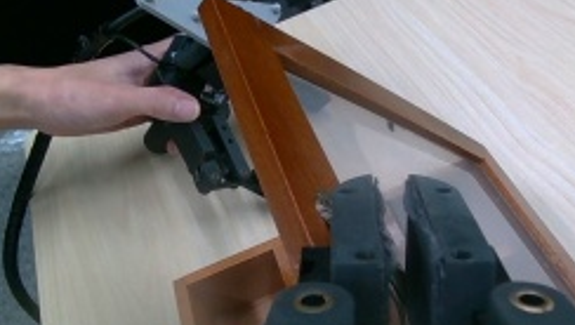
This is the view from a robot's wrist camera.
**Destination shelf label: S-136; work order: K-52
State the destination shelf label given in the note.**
S-136

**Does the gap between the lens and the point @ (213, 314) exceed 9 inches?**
yes

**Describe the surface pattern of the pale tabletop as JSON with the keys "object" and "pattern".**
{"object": "tabletop", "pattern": "wood grain"}

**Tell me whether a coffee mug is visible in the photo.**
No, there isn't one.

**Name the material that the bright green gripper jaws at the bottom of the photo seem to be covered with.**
The gripper jaws at the bottom are dark grey or black rather than bright green, and their covering looks like foam or rubber.

